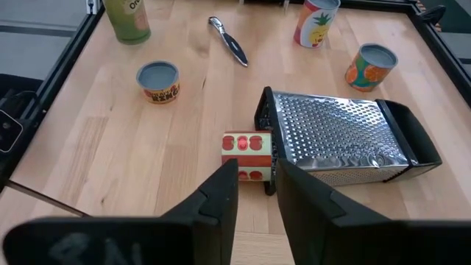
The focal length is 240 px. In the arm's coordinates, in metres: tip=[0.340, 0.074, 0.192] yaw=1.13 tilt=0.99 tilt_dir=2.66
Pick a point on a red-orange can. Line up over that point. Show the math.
Red-orange can: at (246, 153)
Going straight down, the gripper lands at: (234, 251)
Offset right in the image ≈ 0.010 m
Offset up in the image ≈ 0.091 m
Image right, in the arm's axes = (cos(yaw), sin(yaw)) = (cos(1.13), sin(1.13)) = (0.427, 0.904)
Image up, in the arm's axes = (-sin(yaw), cos(yaw)) = (-0.904, 0.427)
Move = offset right · image right + offset up · image up = 0.010 · (0.427, 0.904) + 0.091 · (-0.904, 0.427) = (-0.078, 0.048) m
New position = tip + move = (0.340, 0.074) + (-0.078, 0.048) = (0.262, 0.122) m
Length of the move = √((-0.078)² + 0.048²) = 0.092 m
Lined up to begin with (within 0.02 m)? 0.092 ≥ 0.02, so no
